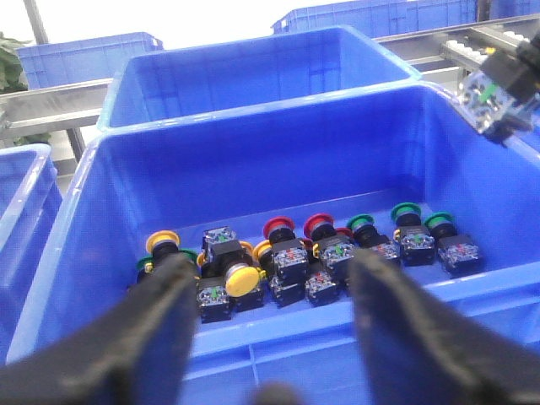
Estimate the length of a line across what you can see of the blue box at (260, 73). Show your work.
Physical span ~ 43.0 cm
Opposite edges: (107, 95), (394, 55)
Span in the image = sqrt((394 - 107)**2 + (95 - 55)**2) = 290 px
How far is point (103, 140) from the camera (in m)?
0.484
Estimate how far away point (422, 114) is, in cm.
53.5
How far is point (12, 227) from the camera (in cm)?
36.1
